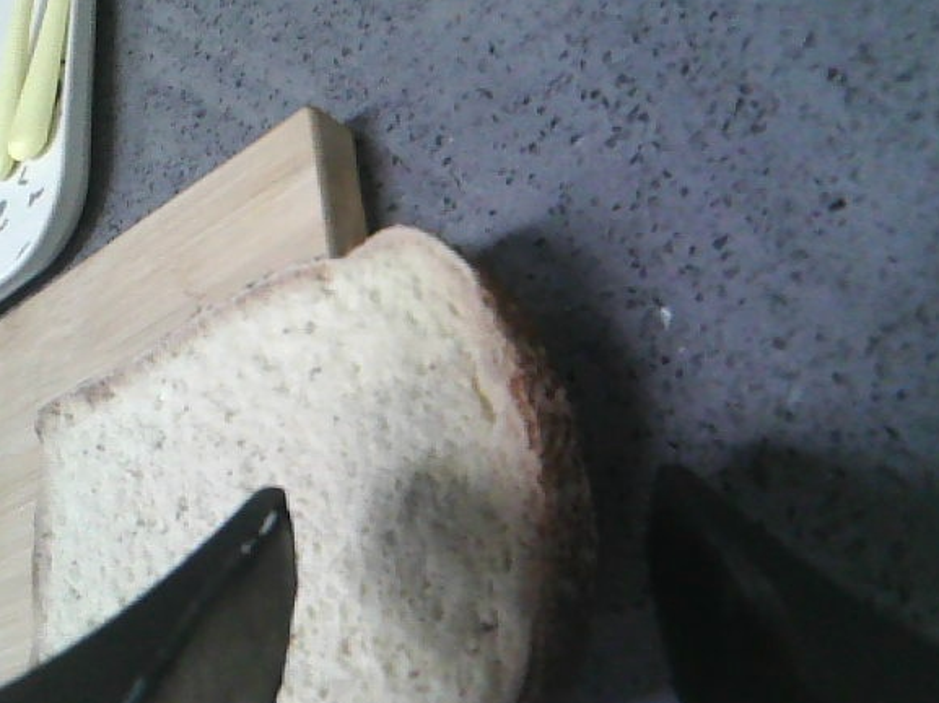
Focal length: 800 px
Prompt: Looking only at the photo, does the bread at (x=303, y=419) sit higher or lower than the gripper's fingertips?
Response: higher

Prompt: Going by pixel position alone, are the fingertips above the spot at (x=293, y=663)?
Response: yes

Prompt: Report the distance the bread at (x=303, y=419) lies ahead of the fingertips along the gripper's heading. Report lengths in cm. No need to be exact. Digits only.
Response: 4

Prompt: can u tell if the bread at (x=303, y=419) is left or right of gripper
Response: left

